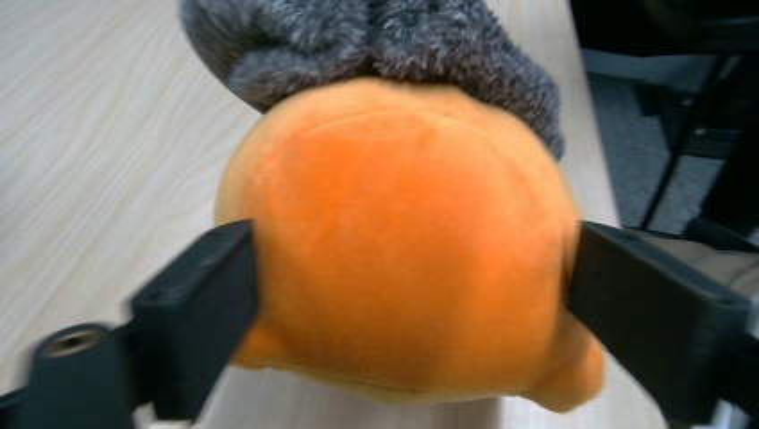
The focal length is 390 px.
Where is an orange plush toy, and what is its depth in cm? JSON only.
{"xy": [394, 179], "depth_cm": 8.8}
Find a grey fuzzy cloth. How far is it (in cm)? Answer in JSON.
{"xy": [278, 47], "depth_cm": 11.2}
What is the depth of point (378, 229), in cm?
8.8
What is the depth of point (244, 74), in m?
0.115
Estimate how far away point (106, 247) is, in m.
0.215
